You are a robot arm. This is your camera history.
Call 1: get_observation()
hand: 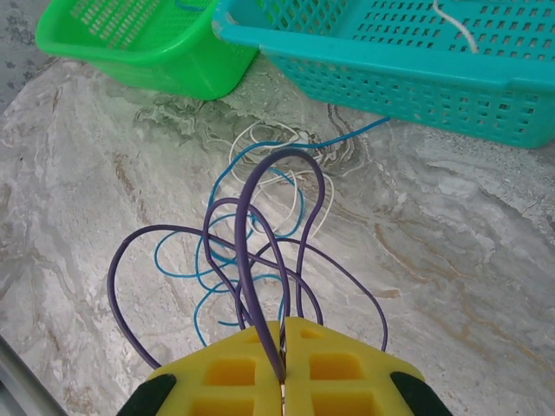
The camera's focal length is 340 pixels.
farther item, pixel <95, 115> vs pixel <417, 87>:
pixel <95, 115>
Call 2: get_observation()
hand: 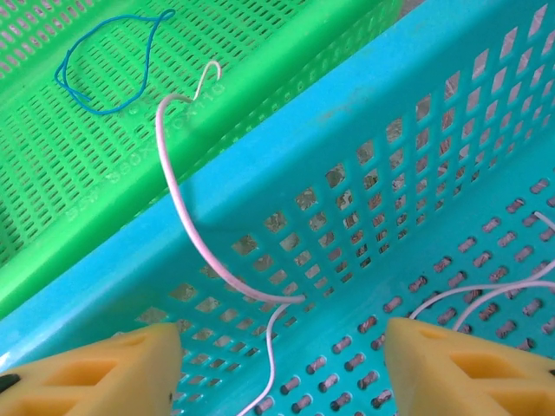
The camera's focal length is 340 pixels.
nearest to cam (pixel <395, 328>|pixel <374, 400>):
pixel <395, 328>
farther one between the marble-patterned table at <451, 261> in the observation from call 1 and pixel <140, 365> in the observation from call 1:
pixel <140, 365> in the observation from call 1
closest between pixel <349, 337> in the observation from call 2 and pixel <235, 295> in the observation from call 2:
pixel <235, 295> in the observation from call 2
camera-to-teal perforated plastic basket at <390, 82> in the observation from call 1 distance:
21 centimetres
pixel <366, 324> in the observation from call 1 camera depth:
22 centimetres
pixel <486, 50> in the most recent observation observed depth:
10 centimetres
